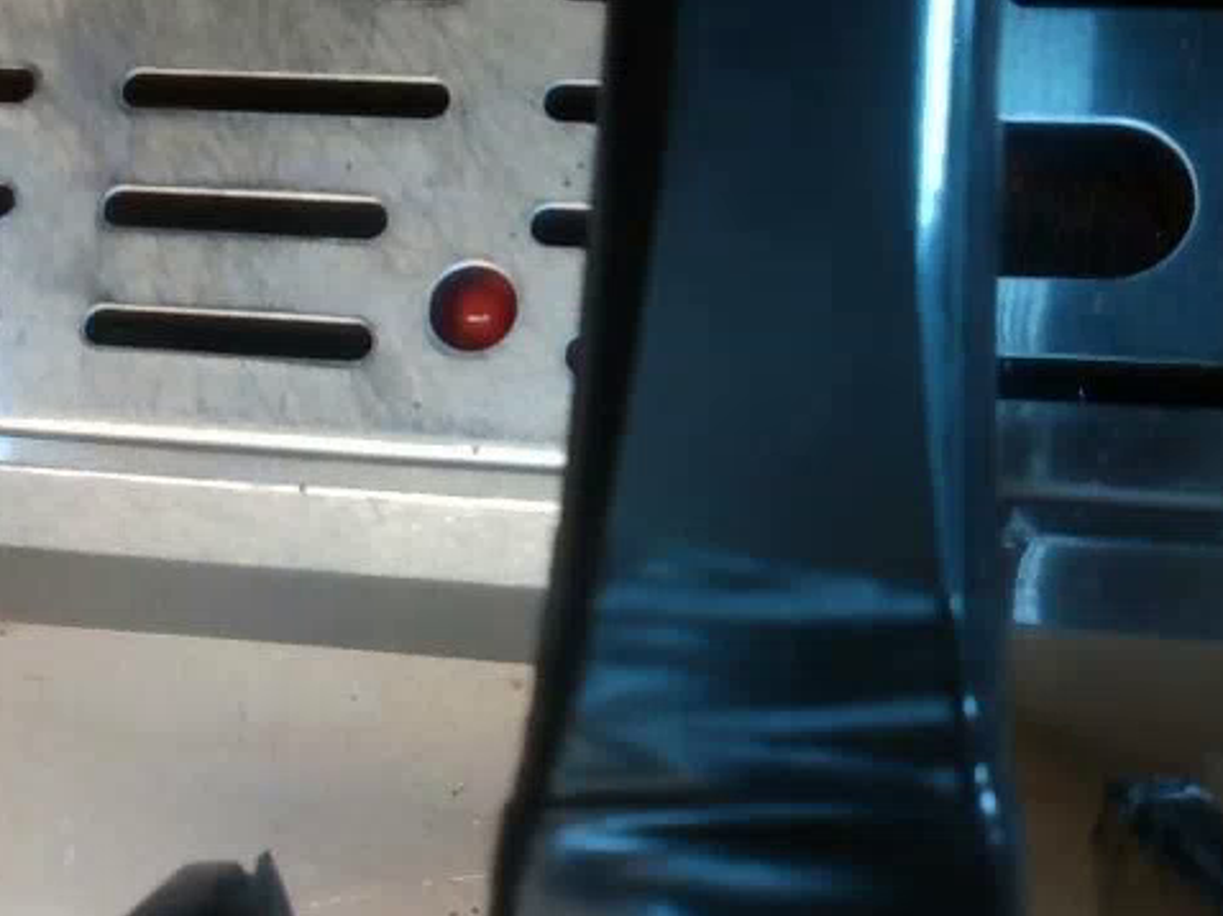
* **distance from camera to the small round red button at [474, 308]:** 190 millimeters
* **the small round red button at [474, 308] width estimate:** 11 millimeters
